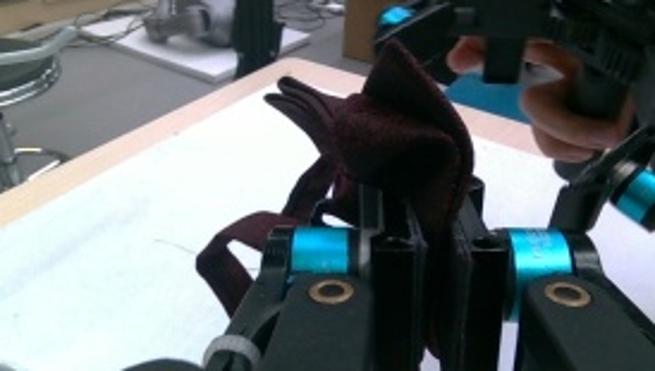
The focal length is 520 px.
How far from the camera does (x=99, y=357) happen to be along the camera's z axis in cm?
33.2

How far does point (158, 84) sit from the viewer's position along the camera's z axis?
221.3cm

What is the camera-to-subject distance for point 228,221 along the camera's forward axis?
0.446 meters

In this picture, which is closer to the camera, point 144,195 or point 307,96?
point 307,96

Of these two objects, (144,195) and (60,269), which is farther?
(144,195)

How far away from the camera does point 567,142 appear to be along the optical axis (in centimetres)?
23.8

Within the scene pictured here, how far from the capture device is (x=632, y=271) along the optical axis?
41.7 cm

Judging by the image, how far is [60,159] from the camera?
5.265 feet

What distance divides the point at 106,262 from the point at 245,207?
118 millimetres

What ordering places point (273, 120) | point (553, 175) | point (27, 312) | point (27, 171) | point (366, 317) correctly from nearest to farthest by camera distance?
point (366, 317) → point (27, 312) → point (553, 175) → point (273, 120) → point (27, 171)

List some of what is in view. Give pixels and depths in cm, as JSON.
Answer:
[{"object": "cloth", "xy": [409, 137], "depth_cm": 9.6}]

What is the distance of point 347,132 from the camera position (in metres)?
0.107

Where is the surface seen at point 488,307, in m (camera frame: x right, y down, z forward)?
(0.026, 0.020, 0.083)

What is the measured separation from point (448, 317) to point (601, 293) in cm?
2.7

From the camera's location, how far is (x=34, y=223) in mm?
433

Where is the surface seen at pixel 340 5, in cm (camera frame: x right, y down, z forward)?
(9.0, -113.8, 329.1)

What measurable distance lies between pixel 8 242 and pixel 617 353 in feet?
1.478

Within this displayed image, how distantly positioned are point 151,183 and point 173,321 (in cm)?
16.9
